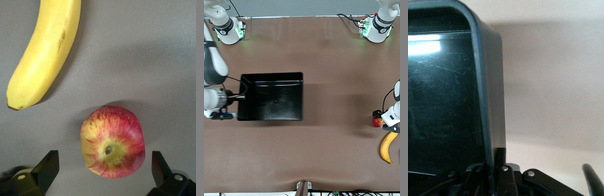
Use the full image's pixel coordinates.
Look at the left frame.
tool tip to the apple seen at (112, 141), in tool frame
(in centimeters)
right: 0.8cm, then up: 2.5cm, then back: 1.4cm
